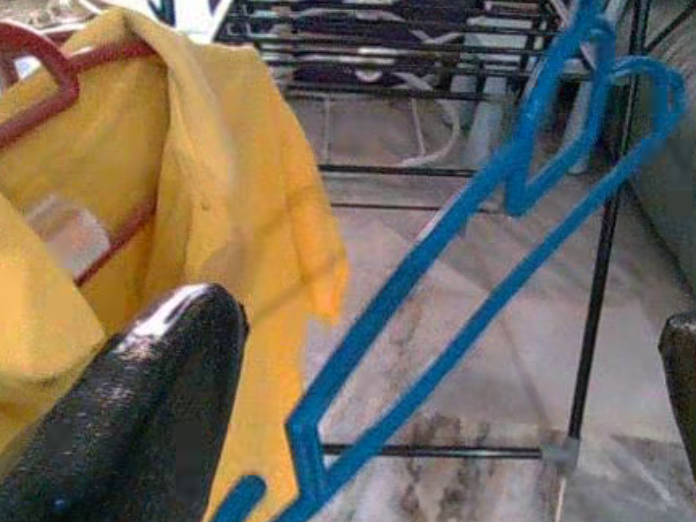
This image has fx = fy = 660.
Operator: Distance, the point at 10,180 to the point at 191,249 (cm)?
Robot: About 7.0 cm.
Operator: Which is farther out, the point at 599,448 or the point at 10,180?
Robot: The point at 599,448.
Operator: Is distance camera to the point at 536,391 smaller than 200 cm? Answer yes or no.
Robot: Yes.
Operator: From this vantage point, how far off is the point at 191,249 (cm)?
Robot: About 27.6 cm.
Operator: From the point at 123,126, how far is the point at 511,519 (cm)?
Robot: About 80.6 cm.
